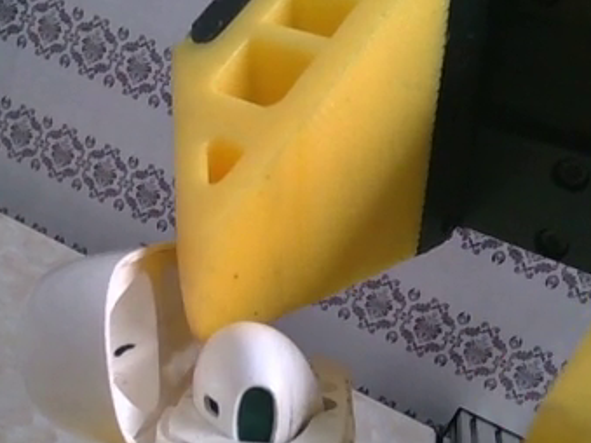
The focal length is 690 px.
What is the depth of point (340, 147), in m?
0.089
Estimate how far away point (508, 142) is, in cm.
12.6
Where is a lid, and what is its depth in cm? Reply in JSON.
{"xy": [108, 347], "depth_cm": 7.4}
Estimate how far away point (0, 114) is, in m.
0.844
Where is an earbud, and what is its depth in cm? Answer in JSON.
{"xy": [257, 388], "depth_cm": 6.6}
